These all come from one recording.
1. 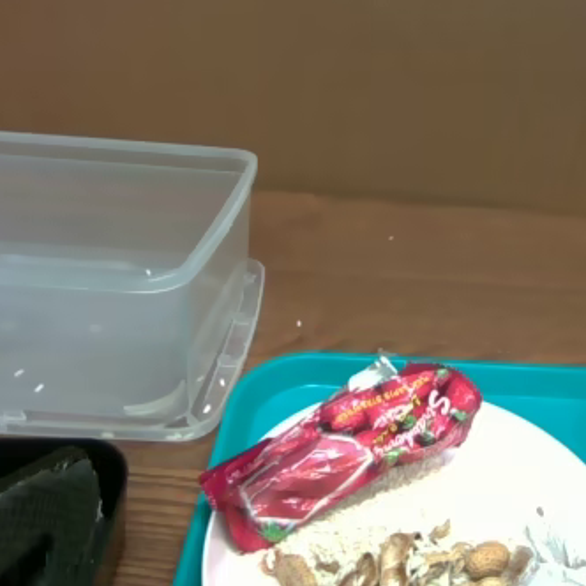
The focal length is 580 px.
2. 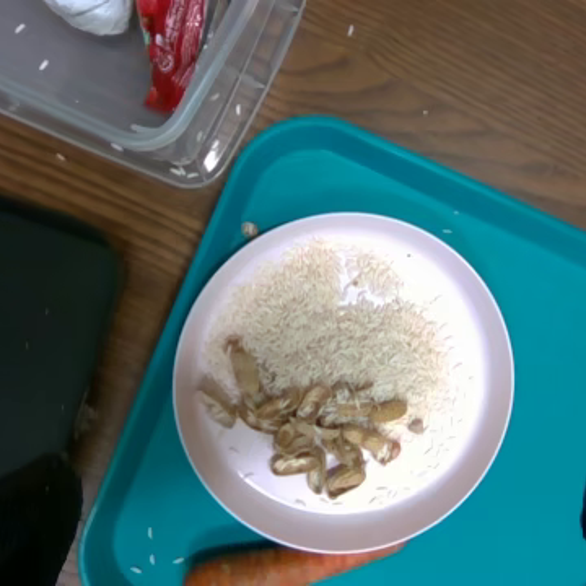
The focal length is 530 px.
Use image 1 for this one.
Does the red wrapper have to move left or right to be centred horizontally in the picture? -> Left.
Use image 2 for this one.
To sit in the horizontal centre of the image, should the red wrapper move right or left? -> Right.
